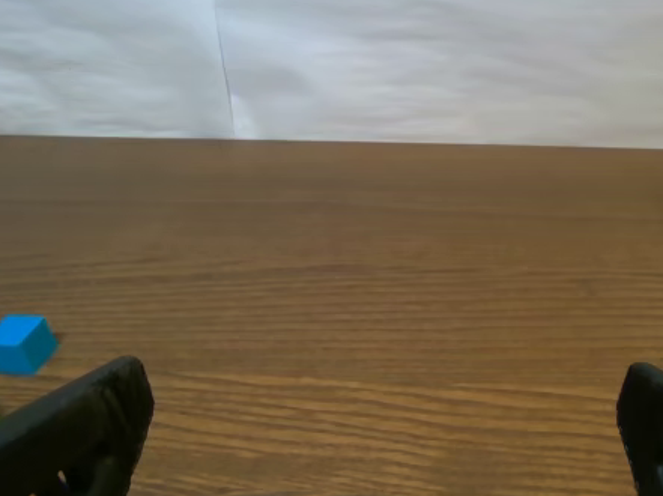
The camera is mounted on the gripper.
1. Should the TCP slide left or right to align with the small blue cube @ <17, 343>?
Left
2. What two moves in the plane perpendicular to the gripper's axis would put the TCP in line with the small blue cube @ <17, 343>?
23.2 centimeters left and 13.1 centimeters down
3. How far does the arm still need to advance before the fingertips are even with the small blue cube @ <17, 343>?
16.0 centimeters
